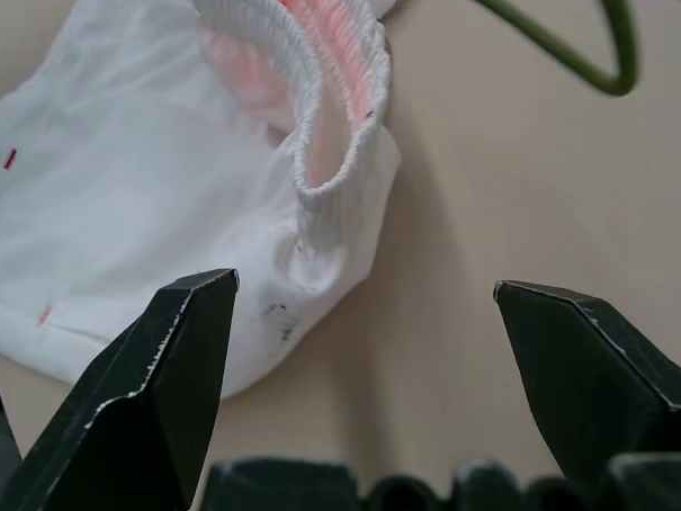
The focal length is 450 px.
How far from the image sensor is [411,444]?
0.477 ft

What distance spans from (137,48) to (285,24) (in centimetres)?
20.4

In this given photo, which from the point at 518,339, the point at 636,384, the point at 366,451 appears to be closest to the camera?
the point at 636,384

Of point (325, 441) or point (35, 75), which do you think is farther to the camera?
point (35, 75)

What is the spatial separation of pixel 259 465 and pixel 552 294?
0.06 meters

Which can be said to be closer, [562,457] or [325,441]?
[562,457]

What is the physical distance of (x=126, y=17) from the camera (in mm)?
312

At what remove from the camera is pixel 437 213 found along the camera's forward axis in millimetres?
189

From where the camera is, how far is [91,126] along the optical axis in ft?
0.92

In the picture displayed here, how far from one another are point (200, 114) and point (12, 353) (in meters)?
0.16

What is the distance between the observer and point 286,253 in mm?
139

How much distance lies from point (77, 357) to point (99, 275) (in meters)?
0.04

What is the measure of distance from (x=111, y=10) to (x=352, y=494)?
14.81 inches

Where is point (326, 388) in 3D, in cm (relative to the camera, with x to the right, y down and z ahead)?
(-0.5, 4.8, 16.1)

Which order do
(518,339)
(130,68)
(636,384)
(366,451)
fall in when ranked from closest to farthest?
(636,384) < (518,339) < (366,451) < (130,68)

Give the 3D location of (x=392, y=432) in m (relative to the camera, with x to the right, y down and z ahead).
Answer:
(0.017, 0.060, 0.149)

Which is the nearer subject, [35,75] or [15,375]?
[15,375]

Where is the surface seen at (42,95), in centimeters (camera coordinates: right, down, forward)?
(-21.2, -11.4, 31.0)

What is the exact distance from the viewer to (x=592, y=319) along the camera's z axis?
0.07m

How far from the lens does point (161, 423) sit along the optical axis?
0.06 meters

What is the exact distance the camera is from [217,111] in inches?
10.09

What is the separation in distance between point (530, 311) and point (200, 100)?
237 millimetres

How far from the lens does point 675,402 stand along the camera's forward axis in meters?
0.06
